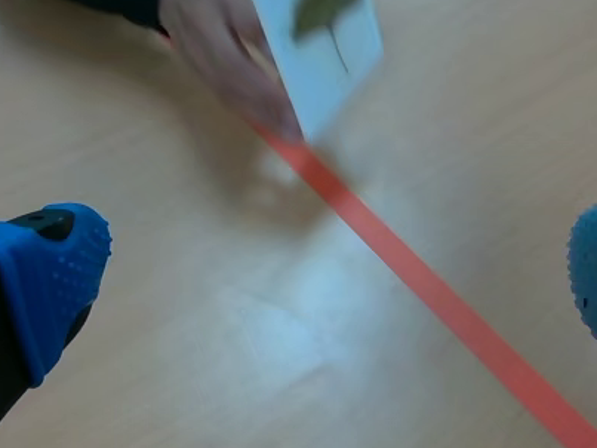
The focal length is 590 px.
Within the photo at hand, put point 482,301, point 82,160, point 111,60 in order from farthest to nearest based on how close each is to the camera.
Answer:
point 111,60
point 82,160
point 482,301

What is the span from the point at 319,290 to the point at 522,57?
26.4cm

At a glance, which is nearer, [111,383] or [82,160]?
[111,383]

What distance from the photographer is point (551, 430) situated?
0.30m

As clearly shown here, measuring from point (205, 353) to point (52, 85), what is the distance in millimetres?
257

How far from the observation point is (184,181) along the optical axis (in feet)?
1.28

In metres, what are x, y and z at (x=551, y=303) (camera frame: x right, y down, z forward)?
(0.146, 0.046, 0.337)

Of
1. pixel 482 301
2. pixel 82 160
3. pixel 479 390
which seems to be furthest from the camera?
pixel 82 160

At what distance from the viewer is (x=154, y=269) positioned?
0.35 meters

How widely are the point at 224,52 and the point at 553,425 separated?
27.7cm

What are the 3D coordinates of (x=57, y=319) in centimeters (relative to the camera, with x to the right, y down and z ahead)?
(-4.1, 1.6, 9.8)

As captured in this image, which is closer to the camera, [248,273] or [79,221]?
[79,221]

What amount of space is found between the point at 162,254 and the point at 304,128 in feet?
0.38

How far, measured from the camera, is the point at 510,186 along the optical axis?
38.5 centimetres

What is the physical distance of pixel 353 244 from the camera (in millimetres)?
361

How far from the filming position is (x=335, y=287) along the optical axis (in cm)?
34.4

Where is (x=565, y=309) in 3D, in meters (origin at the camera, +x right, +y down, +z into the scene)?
(0.152, 0.049, 0.335)

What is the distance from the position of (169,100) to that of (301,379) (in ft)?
0.77

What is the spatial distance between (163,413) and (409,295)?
0.492 feet

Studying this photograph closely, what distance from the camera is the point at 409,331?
328mm

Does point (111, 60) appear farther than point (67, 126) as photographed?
Yes

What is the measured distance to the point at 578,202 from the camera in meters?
0.38

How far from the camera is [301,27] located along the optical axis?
1.014 ft
